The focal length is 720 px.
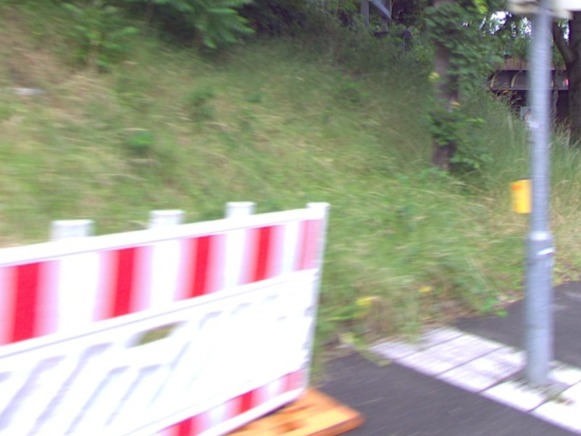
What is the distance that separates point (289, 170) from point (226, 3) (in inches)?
103

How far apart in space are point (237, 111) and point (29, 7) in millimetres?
2670

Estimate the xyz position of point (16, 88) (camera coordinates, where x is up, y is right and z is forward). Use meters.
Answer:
(1.22, -2.68, 6.87)

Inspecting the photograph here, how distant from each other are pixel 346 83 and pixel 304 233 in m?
5.05

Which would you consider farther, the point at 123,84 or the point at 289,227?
the point at 123,84

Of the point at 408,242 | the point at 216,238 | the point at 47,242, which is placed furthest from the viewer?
the point at 408,242

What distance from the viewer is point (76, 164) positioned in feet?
18.2

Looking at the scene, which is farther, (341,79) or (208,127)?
(341,79)

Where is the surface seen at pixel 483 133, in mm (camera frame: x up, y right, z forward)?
(1412, 3335, 12400)

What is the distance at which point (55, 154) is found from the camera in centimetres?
595

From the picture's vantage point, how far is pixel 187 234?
18.1 ft

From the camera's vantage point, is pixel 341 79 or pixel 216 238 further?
pixel 341 79

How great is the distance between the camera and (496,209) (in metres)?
8.54

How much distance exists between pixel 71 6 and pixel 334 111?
11.8 feet

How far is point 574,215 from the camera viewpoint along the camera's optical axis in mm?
9075

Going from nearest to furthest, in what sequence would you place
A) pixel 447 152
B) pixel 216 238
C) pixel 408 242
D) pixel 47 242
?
pixel 47 242
pixel 216 238
pixel 408 242
pixel 447 152

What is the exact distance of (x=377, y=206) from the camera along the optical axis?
7454 mm

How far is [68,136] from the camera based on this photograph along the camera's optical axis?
6469 millimetres

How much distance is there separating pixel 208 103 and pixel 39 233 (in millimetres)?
3322

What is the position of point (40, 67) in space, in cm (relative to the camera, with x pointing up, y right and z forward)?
(156, -270, 758)

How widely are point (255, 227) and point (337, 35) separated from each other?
10412 millimetres

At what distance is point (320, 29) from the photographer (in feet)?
44.7

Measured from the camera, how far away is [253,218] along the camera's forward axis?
19.4 feet
